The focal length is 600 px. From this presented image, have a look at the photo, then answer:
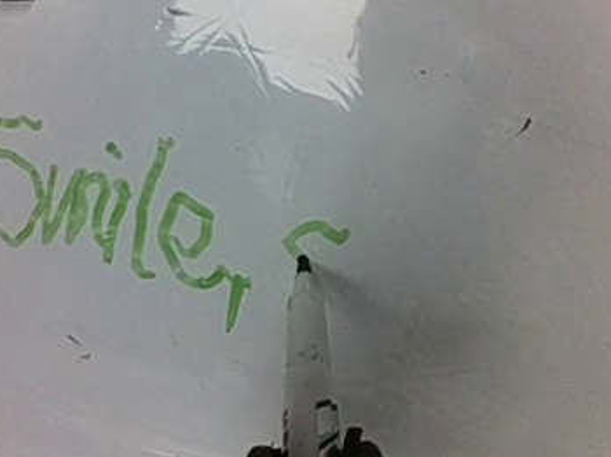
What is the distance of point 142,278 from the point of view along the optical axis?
0.474 feet

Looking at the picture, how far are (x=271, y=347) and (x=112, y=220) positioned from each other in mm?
49

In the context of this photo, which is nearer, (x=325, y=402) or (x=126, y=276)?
(x=325, y=402)

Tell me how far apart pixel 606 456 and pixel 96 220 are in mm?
150

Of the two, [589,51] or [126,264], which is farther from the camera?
[126,264]

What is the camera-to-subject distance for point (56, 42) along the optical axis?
128 millimetres

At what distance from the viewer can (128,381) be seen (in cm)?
15.7

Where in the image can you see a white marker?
(306, 351)

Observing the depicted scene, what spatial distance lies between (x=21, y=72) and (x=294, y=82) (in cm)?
6.8

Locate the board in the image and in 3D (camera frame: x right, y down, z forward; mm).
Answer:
[550, 185], at (53, -9, 123)

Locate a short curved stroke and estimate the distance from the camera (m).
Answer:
(316, 227), 0.133 m

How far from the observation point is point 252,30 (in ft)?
0.394

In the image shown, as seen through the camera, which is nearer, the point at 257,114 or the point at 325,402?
the point at 325,402

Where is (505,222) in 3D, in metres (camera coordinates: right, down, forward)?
(0.044, -0.001, 0.127)

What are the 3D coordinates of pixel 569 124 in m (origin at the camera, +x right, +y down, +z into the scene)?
(0.056, -0.021, 0.118)

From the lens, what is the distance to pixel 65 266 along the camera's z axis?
147 millimetres

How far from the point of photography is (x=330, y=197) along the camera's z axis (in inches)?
5.13

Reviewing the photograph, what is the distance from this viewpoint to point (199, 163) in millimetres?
132

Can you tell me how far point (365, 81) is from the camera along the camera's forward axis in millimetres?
121

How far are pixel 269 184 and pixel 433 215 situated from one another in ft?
0.119
